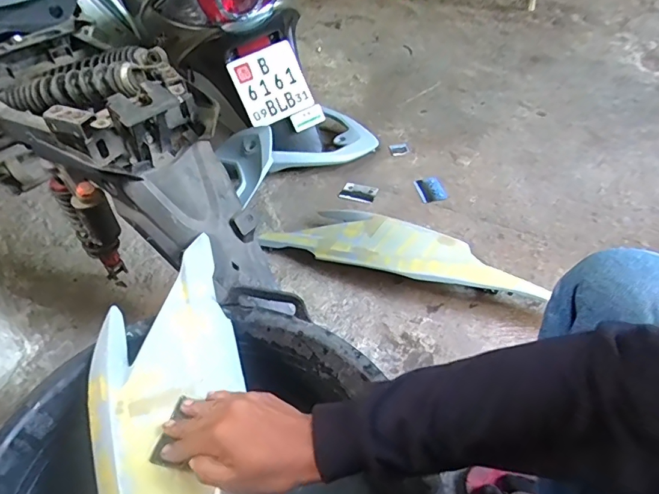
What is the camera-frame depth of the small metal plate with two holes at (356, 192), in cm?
113.9
